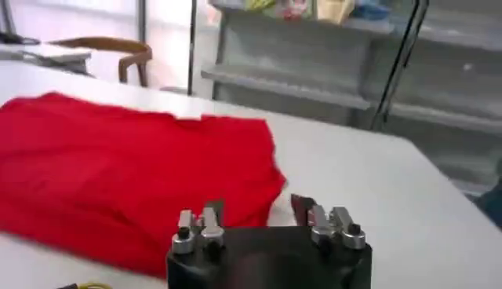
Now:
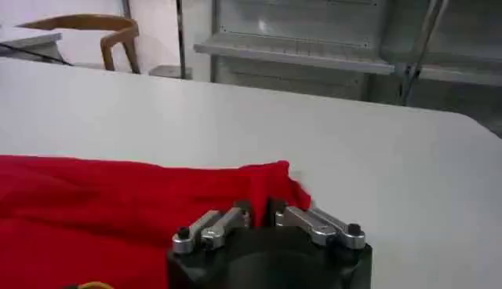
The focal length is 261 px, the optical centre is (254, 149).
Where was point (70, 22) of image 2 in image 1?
[92, 43]
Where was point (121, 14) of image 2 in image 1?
[137, 41]
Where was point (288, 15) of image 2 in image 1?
[284, 53]
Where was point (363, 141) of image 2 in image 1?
[323, 148]
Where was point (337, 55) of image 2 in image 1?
[323, 90]
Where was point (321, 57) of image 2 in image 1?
[309, 91]
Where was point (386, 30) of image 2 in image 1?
[366, 73]
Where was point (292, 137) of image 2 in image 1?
[273, 140]
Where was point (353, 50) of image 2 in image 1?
[338, 87]
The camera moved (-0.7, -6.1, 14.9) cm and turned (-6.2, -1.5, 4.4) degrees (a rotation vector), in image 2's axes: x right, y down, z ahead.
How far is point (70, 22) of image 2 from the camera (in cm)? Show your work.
In image 1: (92, 43)
Lens distortion: small
With the camera's turn undone = (92, 43) rotated by (6.2, 1.5, -4.4) degrees = (85, 24)
Shift in x = 85 - 70 = 15 px
Pixels from centre = 85 - 254 = -169 px
Depth = (focal length * move right - pixels from centre * move ahead) / shift = (261 * (-0.7) - (-169) * 14.9) / 15 = (-182.7 - (-2518.1)) / 15 = 2335.4 / 15 = 155.7 cm
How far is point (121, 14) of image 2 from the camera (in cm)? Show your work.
In image 1: (137, 41)
Lens distortion: small
With the camera's turn undone = (137, 41) rotated by (6.2, 1.5, -4.4) degrees = (130, 17)
Shift in x = 130 - 121 = 9 px, too small to triangulate
Estimated depth ~ 179.7 cm
